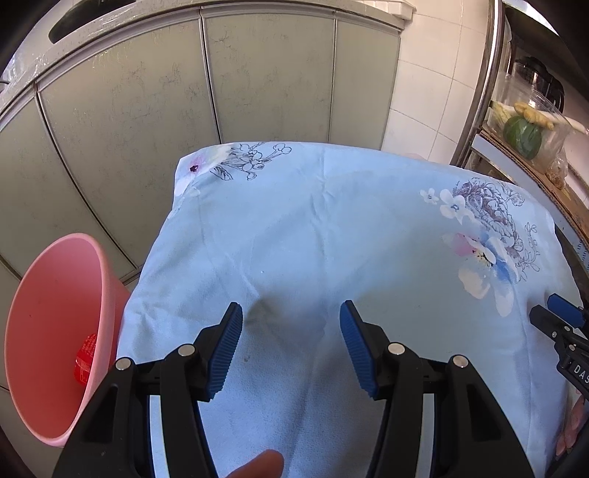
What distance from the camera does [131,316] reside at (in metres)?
0.120

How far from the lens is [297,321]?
0.130 meters

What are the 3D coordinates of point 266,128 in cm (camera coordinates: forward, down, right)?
(58.3, -35.0, -7.7)

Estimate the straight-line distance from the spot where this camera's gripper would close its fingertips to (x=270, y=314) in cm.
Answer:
1.4

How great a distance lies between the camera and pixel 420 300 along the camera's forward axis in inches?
5.40

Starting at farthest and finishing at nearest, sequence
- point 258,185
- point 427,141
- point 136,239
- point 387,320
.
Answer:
point 427,141, point 136,239, point 258,185, point 387,320

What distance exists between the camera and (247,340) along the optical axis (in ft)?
0.400

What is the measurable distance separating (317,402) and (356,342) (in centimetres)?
4.6

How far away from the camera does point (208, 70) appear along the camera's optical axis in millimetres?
370

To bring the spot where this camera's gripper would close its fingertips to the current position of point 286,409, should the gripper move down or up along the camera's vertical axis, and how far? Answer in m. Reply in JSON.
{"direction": "down", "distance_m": 0.050}

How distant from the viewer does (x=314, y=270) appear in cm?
15.2

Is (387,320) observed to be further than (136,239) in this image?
No

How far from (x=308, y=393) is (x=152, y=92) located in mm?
568

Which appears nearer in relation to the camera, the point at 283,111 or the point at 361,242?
the point at 361,242

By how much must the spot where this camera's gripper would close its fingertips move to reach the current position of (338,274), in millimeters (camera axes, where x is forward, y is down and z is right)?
(19, -18, 30)

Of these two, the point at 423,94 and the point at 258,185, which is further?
the point at 423,94

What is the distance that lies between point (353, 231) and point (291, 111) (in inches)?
22.80

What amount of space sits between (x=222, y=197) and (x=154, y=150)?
0.409 metres

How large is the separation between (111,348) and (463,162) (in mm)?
632

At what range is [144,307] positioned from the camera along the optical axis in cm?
12.5

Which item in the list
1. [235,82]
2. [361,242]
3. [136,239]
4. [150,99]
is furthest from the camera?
[136,239]

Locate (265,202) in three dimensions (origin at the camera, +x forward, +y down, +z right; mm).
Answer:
(188, -40, -24)

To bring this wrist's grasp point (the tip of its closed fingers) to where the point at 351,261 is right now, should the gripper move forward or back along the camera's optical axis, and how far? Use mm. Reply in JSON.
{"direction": "forward", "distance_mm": 25}

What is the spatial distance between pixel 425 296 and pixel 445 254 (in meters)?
0.049

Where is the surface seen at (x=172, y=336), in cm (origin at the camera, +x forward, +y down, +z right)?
(11.8, 5.3, -7.4)

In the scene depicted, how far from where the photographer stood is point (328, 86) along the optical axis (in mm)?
583

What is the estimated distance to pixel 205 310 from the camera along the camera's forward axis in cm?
13.1
